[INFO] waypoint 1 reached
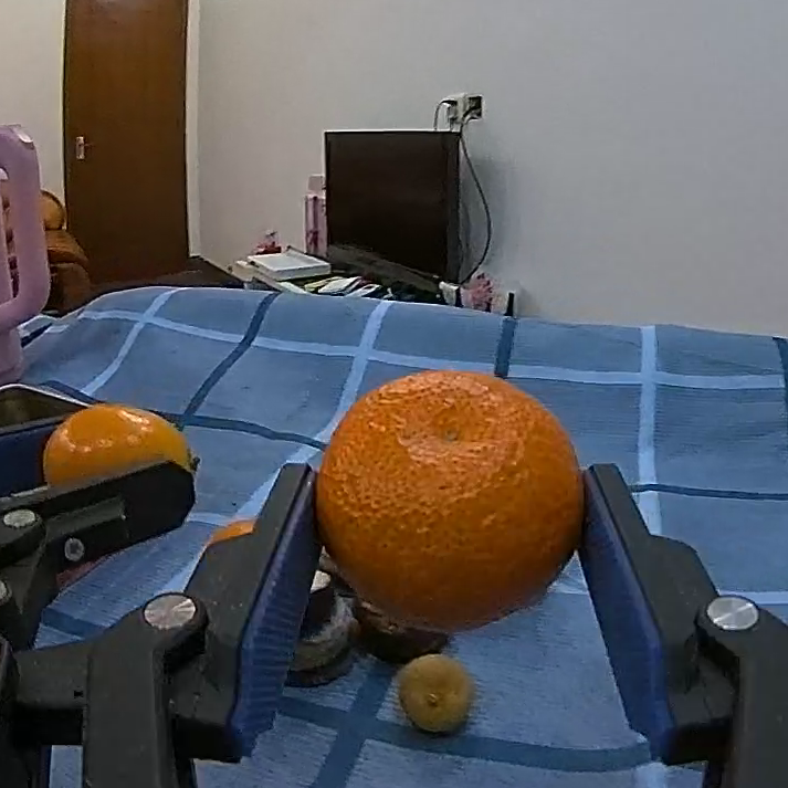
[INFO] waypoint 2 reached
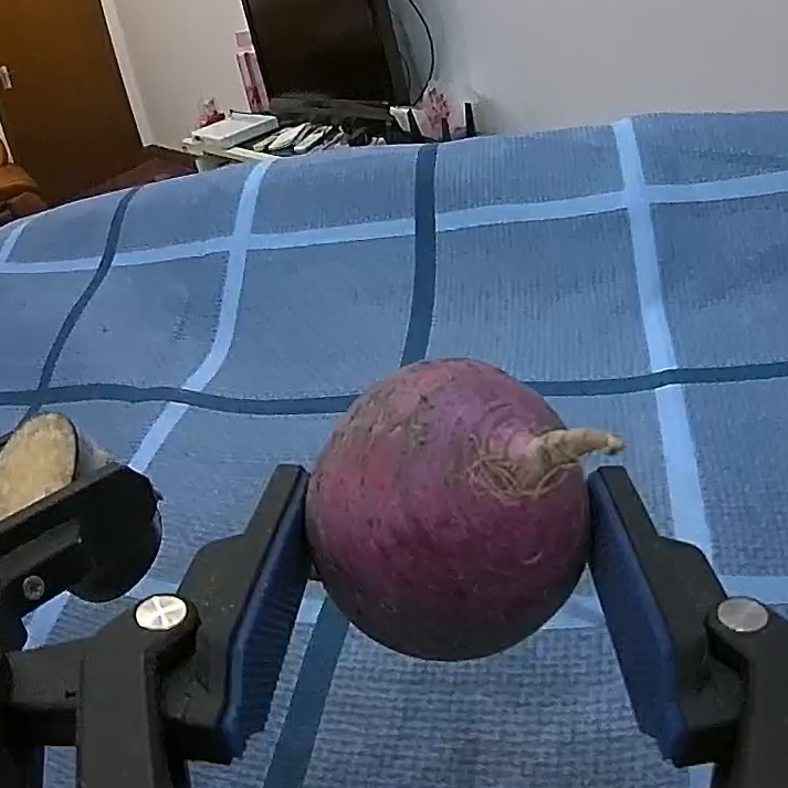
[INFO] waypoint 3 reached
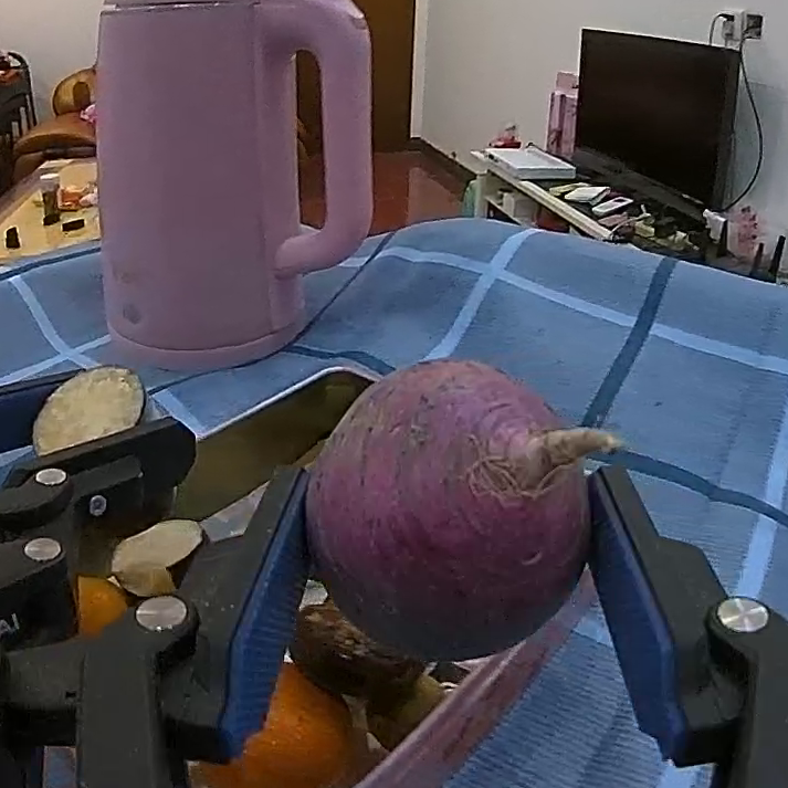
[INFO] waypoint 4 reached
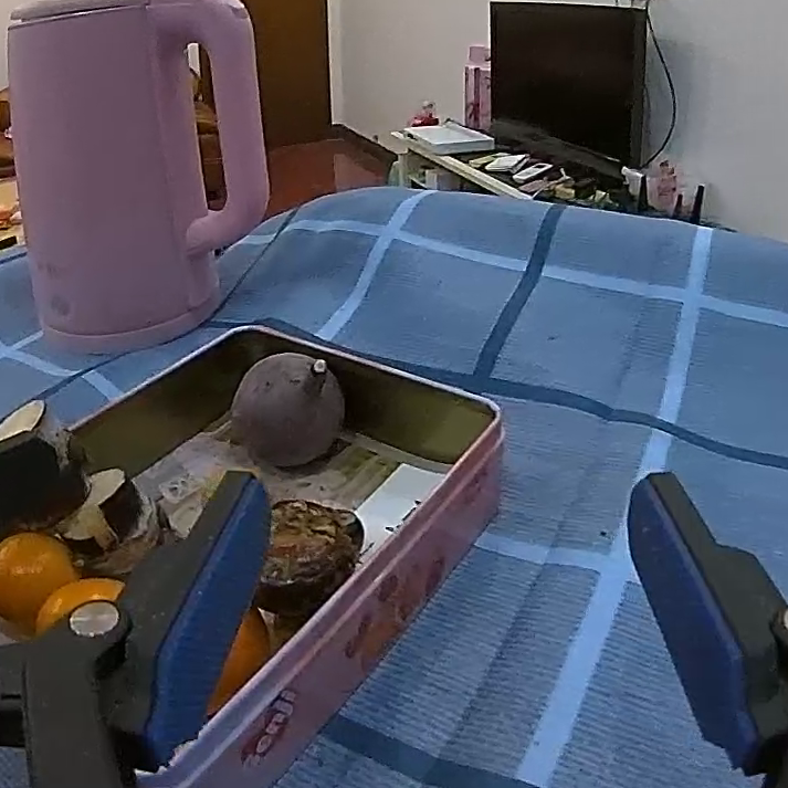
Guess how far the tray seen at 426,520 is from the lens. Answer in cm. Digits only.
22.1
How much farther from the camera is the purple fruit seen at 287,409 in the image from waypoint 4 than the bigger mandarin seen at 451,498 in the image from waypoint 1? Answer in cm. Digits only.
18.5
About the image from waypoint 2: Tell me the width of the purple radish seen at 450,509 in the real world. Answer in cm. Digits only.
4.5
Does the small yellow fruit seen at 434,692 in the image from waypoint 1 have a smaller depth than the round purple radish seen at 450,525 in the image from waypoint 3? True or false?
false
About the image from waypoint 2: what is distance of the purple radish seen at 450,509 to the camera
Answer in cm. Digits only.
9.1
